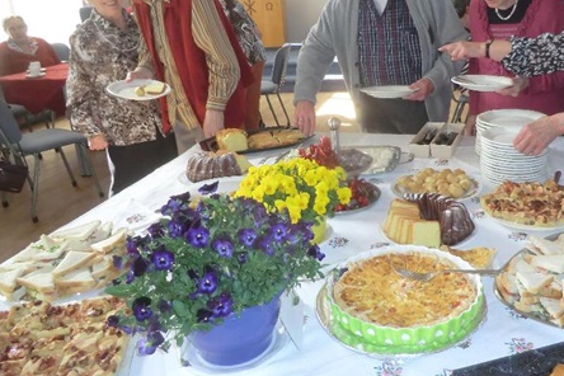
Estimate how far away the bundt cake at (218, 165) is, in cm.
183.3
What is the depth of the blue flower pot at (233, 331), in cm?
92.6
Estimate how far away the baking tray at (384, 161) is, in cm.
193.7
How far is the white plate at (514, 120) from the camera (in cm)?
193.8
